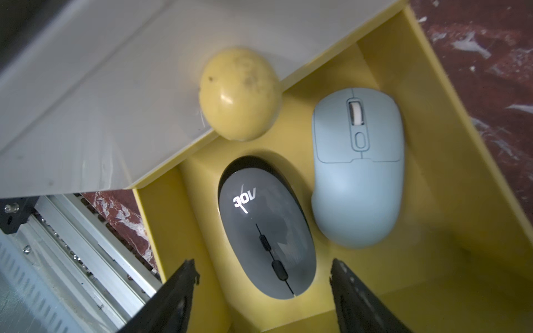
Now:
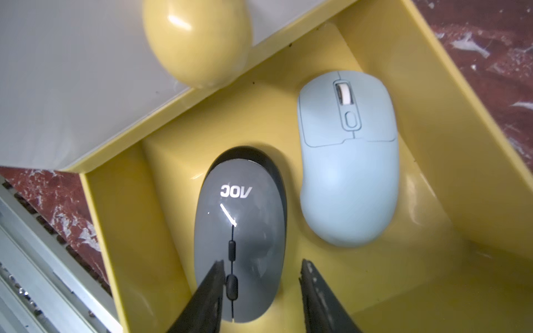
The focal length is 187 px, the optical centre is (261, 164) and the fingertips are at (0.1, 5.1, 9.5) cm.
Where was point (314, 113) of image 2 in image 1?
[328, 130]
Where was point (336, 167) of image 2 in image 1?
[345, 182]
